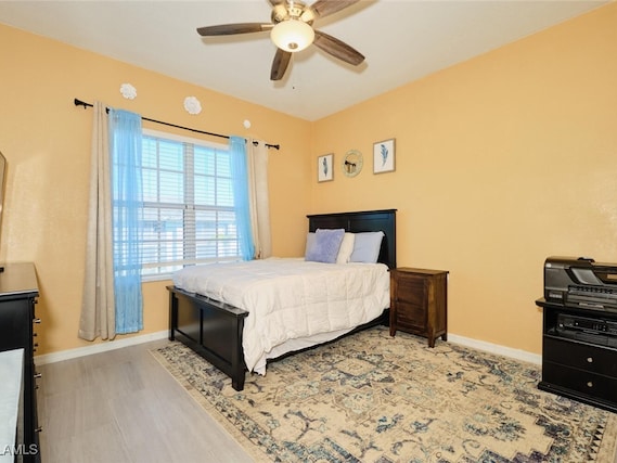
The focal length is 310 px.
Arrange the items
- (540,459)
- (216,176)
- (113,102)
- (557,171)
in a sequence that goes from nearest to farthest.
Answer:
(540,459), (557,171), (113,102), (216,176)

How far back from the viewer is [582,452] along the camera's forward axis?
1.57 meters

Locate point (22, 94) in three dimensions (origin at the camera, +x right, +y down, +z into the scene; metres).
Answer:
(-2.44, -1.16, 2.62)

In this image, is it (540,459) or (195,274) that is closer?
(540,459)

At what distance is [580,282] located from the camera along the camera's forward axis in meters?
2.11

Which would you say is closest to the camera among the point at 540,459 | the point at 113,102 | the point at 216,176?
the point at 540,459

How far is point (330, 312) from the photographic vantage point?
2.74 metres

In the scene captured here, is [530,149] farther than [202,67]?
No

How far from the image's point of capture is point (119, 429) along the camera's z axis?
1795mm

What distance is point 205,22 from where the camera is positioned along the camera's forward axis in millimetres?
2547

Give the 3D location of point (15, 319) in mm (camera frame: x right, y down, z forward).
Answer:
(-1183, 355, 1245)

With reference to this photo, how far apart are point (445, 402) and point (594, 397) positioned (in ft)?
3.12

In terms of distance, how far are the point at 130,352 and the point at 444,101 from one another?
4.05 meters

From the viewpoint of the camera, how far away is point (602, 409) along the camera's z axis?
194 cm

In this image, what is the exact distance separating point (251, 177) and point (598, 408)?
12.3 feet

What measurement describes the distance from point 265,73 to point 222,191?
1460mm

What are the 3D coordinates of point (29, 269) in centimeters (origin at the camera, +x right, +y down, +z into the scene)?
(-191, 26, 211)

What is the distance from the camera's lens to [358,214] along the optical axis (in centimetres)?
395

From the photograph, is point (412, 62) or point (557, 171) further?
point (412, 62)

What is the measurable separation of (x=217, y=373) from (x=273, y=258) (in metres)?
1.75

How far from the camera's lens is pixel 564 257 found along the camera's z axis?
2.43m

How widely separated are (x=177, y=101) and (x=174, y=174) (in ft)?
2.71

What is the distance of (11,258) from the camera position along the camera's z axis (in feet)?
8.43
